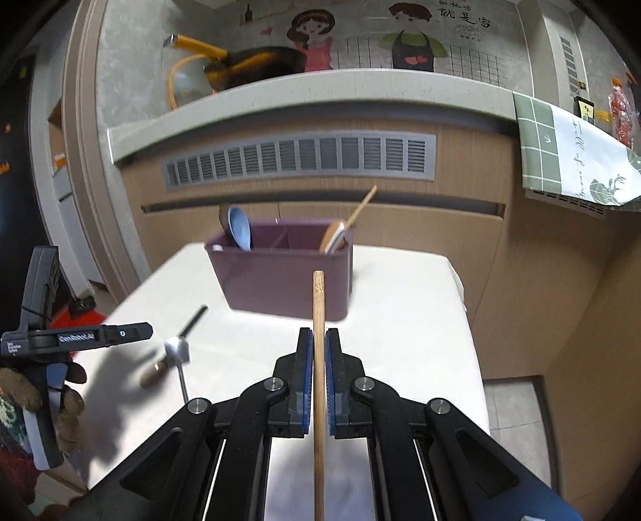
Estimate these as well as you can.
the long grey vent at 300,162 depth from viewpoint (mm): 414
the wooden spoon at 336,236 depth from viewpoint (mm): 295
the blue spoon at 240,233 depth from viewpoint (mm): 335
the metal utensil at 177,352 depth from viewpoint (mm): 279
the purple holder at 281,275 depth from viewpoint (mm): 289
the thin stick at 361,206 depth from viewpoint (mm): 293
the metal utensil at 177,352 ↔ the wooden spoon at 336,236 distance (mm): 260
